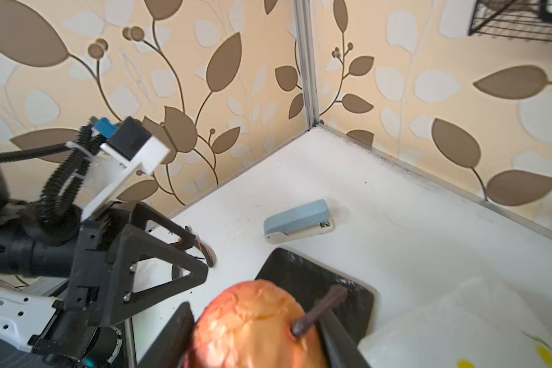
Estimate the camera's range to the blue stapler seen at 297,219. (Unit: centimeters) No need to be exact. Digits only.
48
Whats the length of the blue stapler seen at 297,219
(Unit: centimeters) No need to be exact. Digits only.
14
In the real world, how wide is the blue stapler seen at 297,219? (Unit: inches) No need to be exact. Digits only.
3
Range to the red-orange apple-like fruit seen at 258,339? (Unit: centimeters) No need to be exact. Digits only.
7
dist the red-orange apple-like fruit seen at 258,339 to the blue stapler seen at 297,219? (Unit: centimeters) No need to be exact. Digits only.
42
